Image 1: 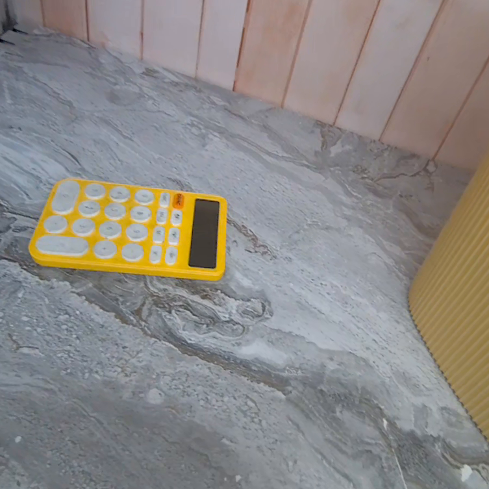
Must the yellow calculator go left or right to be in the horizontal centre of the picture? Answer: right
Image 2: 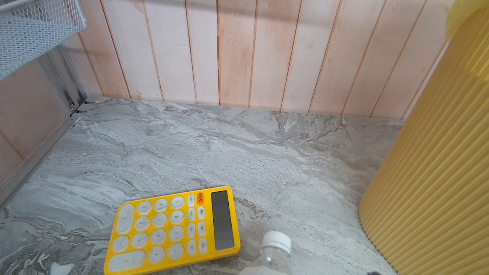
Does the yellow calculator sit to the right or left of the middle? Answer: left
